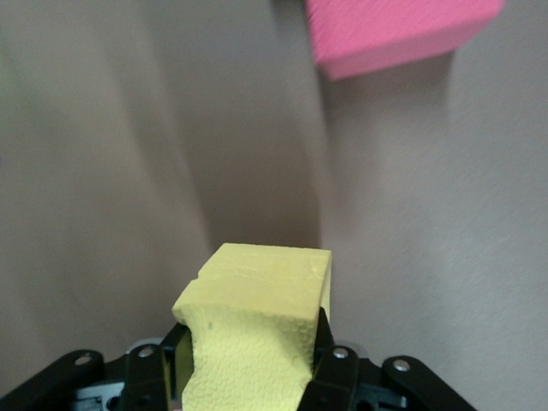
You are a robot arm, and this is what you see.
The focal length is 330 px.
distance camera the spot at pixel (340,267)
The z-distance from the camera to the spot at pixel (340,267) is 20.3 centimeters.
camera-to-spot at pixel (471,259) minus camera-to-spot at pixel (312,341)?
Subtracting the depth of the spot at pixel (312,341) from that of the spot at pixel (471,259) gives 5.9 centimeters.
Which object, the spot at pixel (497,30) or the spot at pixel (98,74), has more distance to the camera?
In this photo, of the spot at pixel (497,30) and the spot at pixel (98,74), the more distant one is the spot at pixel (98,74).
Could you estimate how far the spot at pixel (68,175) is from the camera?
The spot at pixel (68,175) appears at a camera distance of 24.1 centimeters.
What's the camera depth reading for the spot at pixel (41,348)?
From the lens, the spot at pixel (41,348) is about 30.4 centimeters away.
